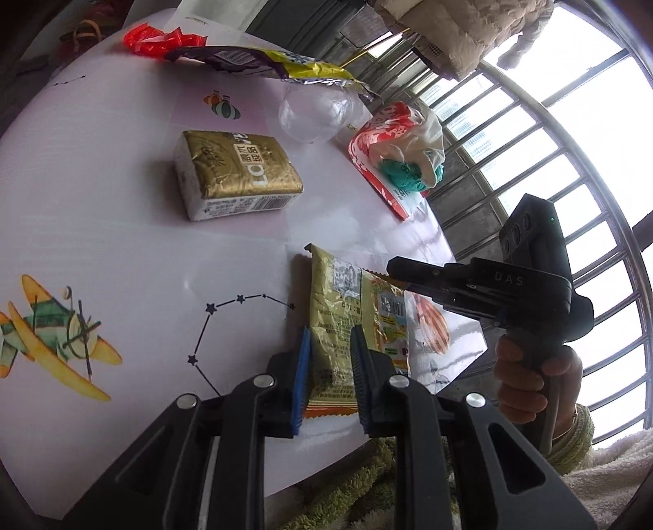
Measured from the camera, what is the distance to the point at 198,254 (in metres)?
0.120

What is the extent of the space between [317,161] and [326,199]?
0.054 meters

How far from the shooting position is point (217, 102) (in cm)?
18.4

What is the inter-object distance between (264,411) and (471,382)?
43.71 inches

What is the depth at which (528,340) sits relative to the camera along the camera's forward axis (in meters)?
0.125

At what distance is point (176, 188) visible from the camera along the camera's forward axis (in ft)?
0.407

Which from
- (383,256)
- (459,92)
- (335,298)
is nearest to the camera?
(335,298)

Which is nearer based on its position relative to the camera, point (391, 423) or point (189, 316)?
point (391, 423)

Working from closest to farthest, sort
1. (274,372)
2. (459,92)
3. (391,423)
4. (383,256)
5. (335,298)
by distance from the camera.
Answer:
(391,423)
(274,372)
(335,298)
(383,256)
(459,92)

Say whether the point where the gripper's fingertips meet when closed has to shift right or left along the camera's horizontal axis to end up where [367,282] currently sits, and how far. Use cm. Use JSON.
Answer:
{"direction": "right", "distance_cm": 2.8}

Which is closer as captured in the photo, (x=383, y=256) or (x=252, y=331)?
(x=252, y=331)

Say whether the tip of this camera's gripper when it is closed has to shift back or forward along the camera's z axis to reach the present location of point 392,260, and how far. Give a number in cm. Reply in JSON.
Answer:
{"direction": "forward", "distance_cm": 6.1}

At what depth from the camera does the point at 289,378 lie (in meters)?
0.081

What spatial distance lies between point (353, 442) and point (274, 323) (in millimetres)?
89

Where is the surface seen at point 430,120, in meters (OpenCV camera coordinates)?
(0.148, -0.219, 0.286)

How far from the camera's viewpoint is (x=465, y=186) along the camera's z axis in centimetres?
96.2

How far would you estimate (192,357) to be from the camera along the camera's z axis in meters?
0.097

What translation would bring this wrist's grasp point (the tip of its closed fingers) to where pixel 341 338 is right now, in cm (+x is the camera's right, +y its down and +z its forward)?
(0.9, 0.2, 0.8)

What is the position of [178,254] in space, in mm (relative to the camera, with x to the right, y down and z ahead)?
(-76, -10, 112)

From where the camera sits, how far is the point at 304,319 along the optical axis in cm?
14.8

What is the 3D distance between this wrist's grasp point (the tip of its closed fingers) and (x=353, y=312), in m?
0.030

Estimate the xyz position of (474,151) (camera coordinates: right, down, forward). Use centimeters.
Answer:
(66.2, -55.1, 88.6)

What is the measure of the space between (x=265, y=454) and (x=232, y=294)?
0.276 ft

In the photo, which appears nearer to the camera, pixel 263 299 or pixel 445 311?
pixel 263 299

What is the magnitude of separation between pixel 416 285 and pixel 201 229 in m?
0.151

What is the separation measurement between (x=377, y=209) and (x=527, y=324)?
20.3 centimetres

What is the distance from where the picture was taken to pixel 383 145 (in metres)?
0.318
